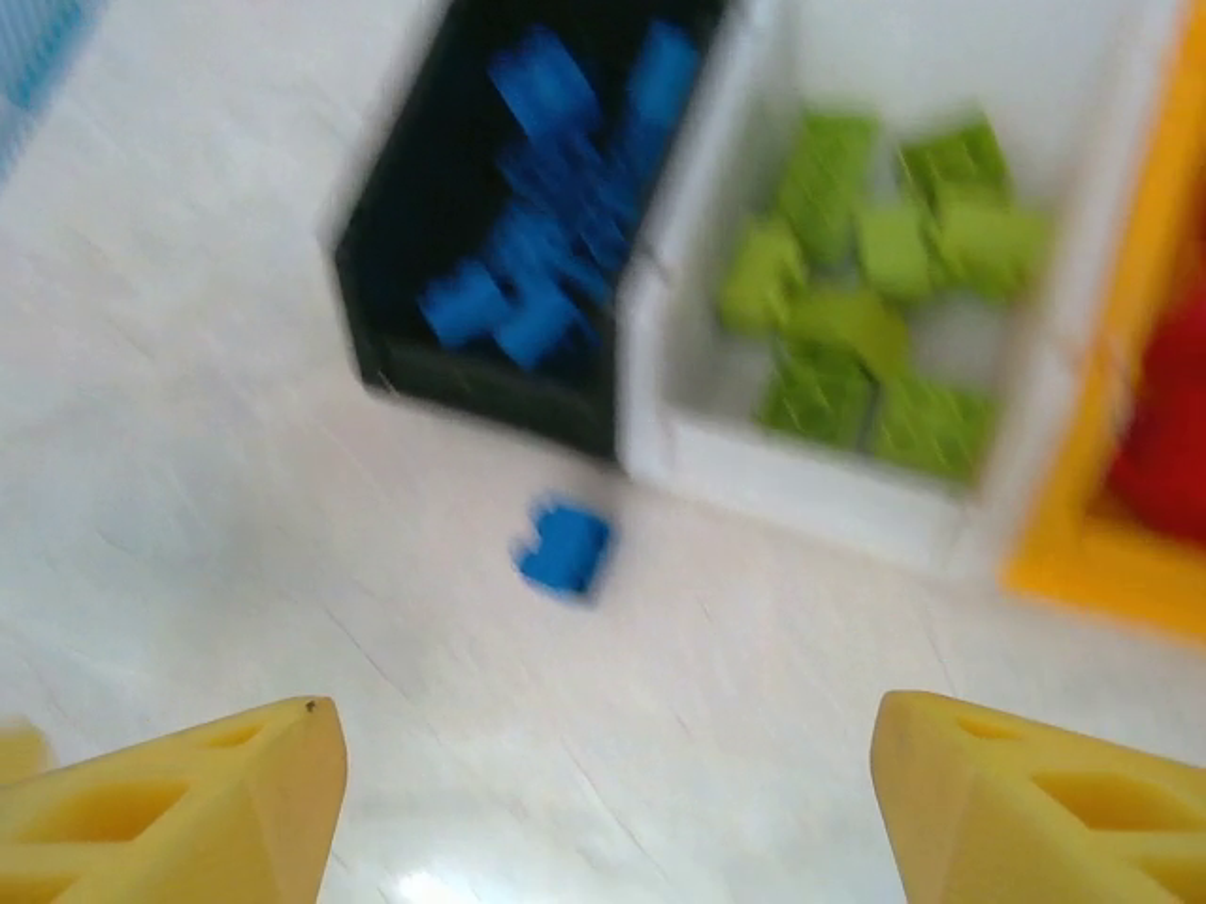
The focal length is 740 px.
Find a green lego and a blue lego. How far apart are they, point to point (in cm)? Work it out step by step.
Green lego: at (822, 187), depth ≈ 27.9 cm
Blue lego: at (571, 547), depth ≈ 25.9 cm
Offset across the image ≈ 16.3 cm
Depth offset = 27.9 - 25.9 = 2.0 cm
Total distance = sqrt(offset across the image^2 + depth offset^2) = sqrt(16.3^2 + 2.0^2) = 16.4 cm
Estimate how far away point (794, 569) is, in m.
0.264
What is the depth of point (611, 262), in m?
0.282
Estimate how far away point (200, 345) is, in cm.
38.0
